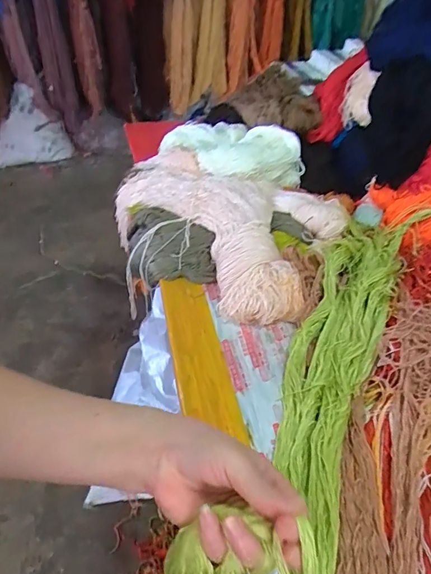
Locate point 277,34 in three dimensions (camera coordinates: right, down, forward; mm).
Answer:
(350, -1416, 2372)

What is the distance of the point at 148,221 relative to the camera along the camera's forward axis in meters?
0.70

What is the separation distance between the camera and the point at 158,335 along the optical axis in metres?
0.86

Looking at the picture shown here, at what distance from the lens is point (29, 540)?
0.90 m

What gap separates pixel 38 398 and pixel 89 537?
2.457ft

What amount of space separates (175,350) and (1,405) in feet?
0.80

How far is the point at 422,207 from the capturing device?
2.029 ft

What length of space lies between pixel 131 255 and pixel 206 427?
436 millimetres

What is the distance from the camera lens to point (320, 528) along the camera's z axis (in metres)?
0.35

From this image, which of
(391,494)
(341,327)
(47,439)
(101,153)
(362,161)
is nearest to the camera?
(47,439)

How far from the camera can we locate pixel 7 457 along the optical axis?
323mm

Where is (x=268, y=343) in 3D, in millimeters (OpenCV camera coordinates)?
(69, 73, 552)

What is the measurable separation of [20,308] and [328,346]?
1269 mm

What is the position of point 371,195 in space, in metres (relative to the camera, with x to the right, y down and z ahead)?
(0.274, -0.160, 0.741)

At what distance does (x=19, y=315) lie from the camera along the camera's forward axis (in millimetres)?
1473

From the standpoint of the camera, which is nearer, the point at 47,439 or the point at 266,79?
the point at 47,439

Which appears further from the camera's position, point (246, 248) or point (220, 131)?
point (220, 131)

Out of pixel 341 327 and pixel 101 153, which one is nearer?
pixel 341 327

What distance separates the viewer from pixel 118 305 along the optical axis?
1.43m

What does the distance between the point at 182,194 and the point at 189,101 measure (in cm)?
200.7

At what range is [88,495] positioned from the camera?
3.197ft

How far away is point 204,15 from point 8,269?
1.71m

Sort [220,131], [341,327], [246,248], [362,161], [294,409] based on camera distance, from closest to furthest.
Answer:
[294,409] → [341,327] → [246,248] → [362,161] → [220,131]
